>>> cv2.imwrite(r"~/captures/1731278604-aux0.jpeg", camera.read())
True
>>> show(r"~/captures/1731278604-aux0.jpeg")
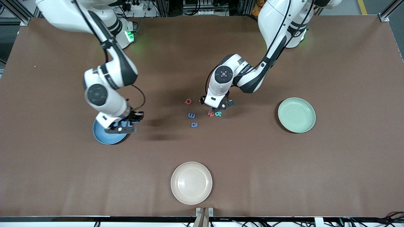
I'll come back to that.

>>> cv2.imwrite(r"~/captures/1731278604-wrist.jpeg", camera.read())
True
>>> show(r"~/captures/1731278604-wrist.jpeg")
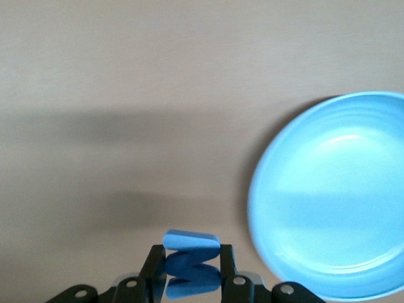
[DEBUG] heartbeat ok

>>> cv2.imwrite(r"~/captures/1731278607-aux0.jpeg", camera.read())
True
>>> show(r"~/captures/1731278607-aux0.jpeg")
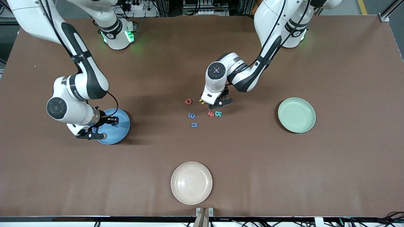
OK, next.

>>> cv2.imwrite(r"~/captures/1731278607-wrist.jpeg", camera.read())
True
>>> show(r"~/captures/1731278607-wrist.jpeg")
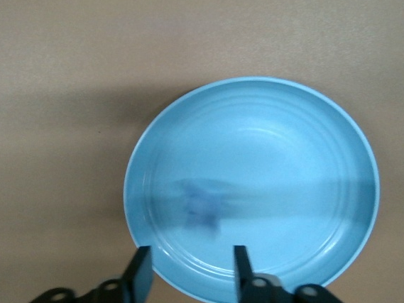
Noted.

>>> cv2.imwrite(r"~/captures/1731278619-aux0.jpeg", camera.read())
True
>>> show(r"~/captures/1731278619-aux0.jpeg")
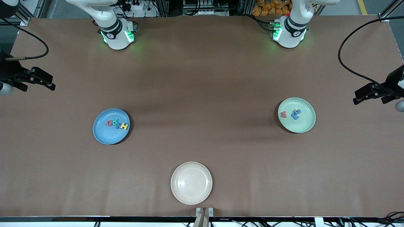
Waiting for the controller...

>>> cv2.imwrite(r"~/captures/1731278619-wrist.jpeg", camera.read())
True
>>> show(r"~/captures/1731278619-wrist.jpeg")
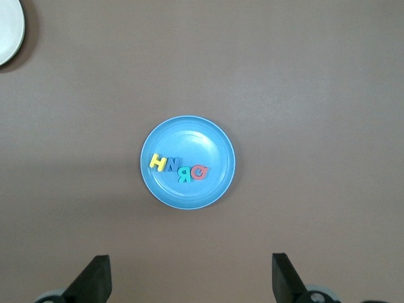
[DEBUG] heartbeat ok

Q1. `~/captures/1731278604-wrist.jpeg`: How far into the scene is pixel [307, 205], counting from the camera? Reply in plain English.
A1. Along the camera's viewing axis, pixel [307, 205] is 10.1 inches out.

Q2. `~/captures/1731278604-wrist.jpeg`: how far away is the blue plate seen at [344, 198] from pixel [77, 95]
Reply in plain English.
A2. Going straight from pixel [77, 95] to the blue plate seen at [344, 198] covers 10.5 inches.

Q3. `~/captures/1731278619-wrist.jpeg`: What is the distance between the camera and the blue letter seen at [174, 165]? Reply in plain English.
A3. From the lens, the blue letter seen at [174, 165] is about 23.3 inches away.

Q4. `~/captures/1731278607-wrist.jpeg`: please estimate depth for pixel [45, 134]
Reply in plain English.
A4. Pixel [45, 134] lies at roughly 9.3 inches from the camera.

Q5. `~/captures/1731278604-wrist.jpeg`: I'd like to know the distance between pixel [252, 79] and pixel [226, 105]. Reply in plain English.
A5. The distance of pixel [252, 79] from pixel [226, 105] is about 1.3 inches.

